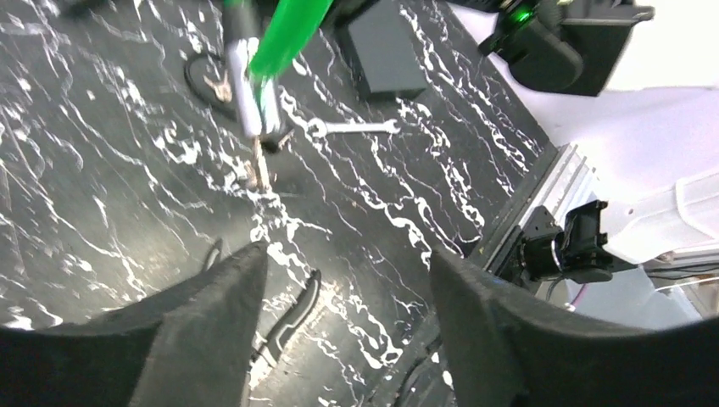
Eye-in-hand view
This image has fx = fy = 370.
depth of the surface at x=661, y=282
[cm]
Depth: 69.8 centimeters.
Is the surface at x=471, y=203 nearer the camera than the surface at x=64, y=208, or is it the reverse?
The surface at x=64, y=208 is in front.
Less than 100 centimeters between the lens and the surface at x=682, y=96? Reply YES or NO.
YES
What's the camera depth reading for the surface at x=620, y=188? [cm]
Roughly 69.9 centimeters from the viewpoint.
